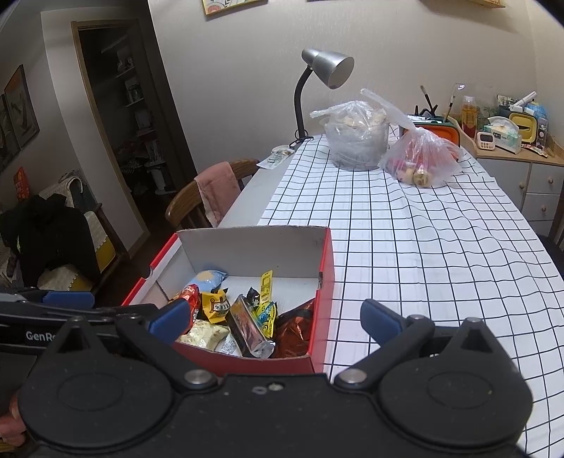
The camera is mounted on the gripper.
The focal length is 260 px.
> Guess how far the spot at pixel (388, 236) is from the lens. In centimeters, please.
Looks like 49.5 cm.
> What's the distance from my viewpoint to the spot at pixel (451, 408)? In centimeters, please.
Close to 3.8 cm.
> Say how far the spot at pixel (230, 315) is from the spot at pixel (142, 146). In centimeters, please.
Best guess: 350.4 cm.
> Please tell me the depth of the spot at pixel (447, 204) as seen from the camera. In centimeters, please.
It's 52.8 cm away.
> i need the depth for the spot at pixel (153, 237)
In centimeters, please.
Roughly 221.2 cm.
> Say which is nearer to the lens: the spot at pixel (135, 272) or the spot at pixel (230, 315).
That's the spot at pixel (230, 315).
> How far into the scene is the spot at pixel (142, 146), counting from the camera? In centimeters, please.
Roughly 306.9 cm.
